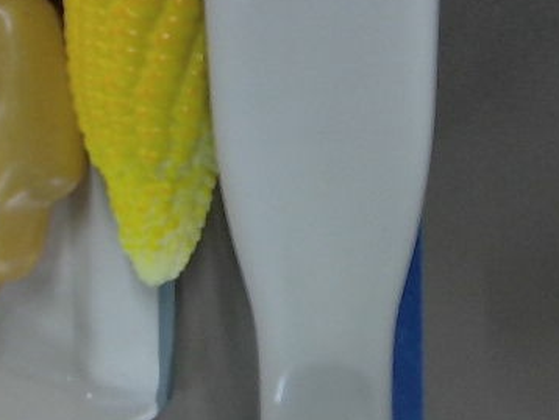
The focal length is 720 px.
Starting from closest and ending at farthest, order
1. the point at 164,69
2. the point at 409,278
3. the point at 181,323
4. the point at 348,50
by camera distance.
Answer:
the point at 348,50, the point at 164,69, the point at 409,278, the point at 181,323

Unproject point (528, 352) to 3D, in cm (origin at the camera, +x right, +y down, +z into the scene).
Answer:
(6.1, 3.5, 18.4)

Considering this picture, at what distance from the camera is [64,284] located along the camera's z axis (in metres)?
0.208

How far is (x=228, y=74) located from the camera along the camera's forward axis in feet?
0.362

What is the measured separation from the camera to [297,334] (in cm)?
12.2

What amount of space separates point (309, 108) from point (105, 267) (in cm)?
11.0

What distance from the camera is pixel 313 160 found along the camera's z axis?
0.369 feet

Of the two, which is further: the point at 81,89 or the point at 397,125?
the point at 81,89

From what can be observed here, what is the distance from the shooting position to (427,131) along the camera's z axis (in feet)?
0.380

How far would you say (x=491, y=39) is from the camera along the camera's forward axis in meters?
0.168

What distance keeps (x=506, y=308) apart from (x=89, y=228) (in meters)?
0.111

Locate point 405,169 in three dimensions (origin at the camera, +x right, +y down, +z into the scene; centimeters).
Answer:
(2.0, -0.6, 11.4)

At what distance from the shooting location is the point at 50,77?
163 mm

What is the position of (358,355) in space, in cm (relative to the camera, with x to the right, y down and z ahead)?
(1.3, 2.4, 12.3)

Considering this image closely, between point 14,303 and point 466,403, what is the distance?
5.11 inches

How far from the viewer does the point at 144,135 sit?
5.83 inches

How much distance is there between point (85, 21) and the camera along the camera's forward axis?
143 mm

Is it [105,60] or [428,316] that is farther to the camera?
[428,316]

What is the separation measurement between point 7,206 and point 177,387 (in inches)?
2.90

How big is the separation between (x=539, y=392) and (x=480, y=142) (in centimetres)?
6.4

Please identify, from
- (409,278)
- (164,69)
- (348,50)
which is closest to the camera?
(348,50)

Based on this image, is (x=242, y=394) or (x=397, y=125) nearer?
(x=397, y=125)
